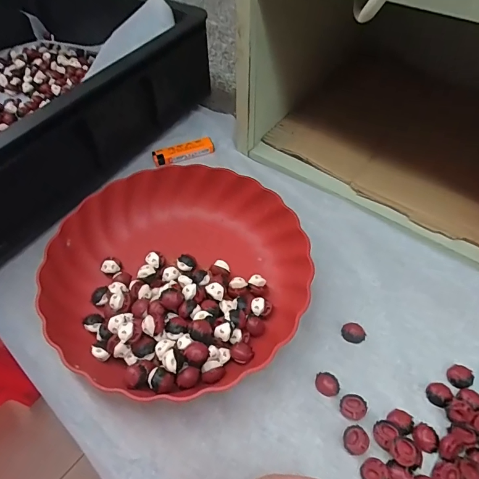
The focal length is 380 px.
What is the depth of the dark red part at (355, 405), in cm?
31.1
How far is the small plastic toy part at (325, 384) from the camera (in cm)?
32.4
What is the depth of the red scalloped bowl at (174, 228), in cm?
37.7
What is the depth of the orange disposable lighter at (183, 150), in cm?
50.8
